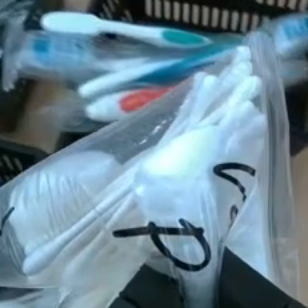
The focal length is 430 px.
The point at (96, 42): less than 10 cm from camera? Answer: No.
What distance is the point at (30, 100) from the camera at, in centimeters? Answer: About 30.5 cm.
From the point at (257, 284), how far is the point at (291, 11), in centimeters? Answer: About 24.3 cm.
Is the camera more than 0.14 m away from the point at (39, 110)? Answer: Yes.
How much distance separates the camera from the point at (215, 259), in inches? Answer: About 3.6 in.
